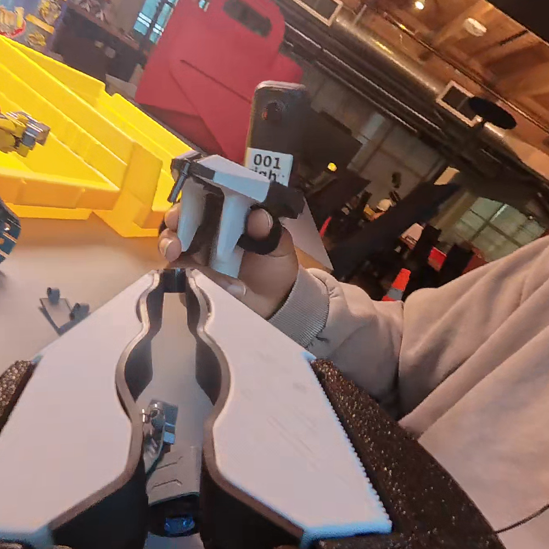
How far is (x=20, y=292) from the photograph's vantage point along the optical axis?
29.6 centimetres

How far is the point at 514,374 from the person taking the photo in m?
0.339

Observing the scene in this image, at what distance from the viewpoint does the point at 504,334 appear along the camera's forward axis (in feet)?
1.244

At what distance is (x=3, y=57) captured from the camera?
1.635 feet

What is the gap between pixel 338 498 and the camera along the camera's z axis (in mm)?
68

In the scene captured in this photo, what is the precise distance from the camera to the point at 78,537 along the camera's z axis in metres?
0.057

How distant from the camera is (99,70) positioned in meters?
1.077
